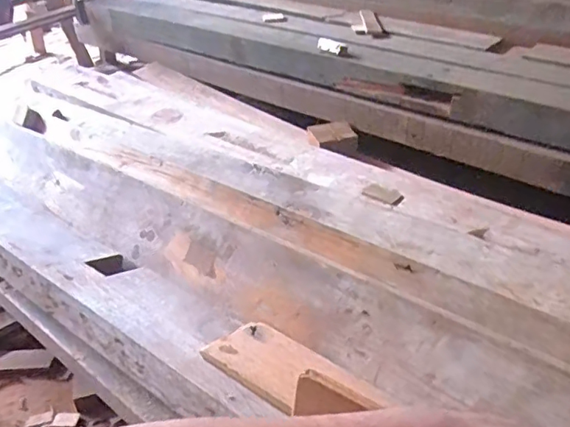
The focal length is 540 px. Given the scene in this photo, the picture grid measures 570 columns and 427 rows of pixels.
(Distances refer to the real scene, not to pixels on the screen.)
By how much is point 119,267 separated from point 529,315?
0.56 metres

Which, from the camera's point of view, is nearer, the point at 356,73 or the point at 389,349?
the point at 389,349

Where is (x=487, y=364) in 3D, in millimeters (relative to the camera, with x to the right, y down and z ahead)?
(210, 157, 562)

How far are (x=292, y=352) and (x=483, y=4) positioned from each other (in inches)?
48.46

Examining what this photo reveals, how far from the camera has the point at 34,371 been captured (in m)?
1.03

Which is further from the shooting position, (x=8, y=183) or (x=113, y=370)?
(x=8, y=183)

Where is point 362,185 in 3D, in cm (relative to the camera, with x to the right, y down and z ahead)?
(14.2, -5.2, 98.7)

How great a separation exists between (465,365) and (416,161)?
71.3 cm

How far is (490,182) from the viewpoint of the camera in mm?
1134

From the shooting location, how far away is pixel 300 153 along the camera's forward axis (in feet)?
3.66

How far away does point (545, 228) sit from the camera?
34.09 inches

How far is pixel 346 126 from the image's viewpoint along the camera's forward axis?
1.30 metres

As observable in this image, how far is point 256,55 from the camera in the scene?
4.748 feet

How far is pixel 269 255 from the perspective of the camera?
71.9 cm

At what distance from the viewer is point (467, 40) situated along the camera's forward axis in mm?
1298

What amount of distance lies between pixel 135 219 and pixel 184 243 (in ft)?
0.35

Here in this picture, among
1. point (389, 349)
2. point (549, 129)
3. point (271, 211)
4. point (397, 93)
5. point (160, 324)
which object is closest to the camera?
point (389, 349)

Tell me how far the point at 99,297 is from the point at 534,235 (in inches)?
25.92

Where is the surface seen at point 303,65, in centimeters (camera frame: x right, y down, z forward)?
(4.6, -37.7, 137.3)

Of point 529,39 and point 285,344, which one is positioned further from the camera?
point 529,39

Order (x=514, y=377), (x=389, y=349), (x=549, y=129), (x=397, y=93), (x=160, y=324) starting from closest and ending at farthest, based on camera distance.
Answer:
(x=514, y=377)
(x=389, y=349)
(x=160, y=324)
(x=549, y=129)
(x=397, y=93)

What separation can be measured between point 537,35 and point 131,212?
99.6cm

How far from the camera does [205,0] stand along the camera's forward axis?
1788mm
